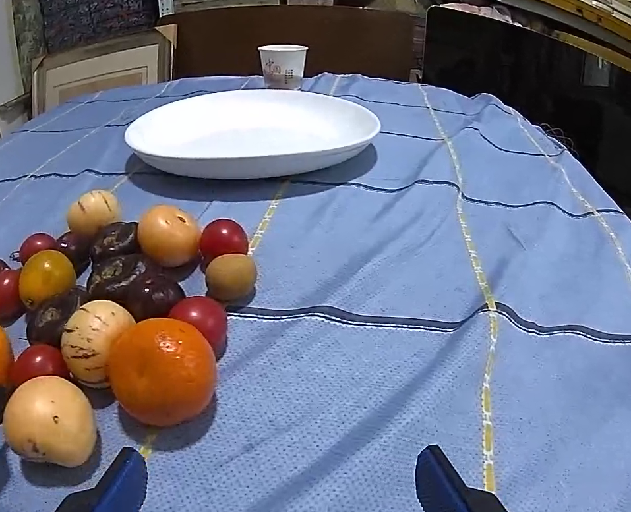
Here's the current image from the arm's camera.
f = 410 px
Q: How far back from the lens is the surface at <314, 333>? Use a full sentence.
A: The estimated depth of the surface at <314, 333> from the camera is 20.6 centimeters.
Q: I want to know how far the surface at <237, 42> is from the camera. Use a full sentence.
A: The surface at <237, 42> appears at a camera distance of 129.3 centimeters.
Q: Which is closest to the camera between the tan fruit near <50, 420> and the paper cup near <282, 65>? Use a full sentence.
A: Looking at the tan fruit near <50, 420> and the paper cup near <282, 65>, the camera sits closer to the tan fruit.
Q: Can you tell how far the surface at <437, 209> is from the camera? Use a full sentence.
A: Relative to the camera, the surface at <437, 209> sits at a depth of 31.4 centimeters.
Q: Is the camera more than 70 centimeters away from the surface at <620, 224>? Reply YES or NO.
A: NO
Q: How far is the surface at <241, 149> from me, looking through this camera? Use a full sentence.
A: Seen from the camera, the surface at <241, 149> lies at a depth of 40.0 centimeters.
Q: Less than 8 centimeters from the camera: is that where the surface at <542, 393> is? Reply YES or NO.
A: NO
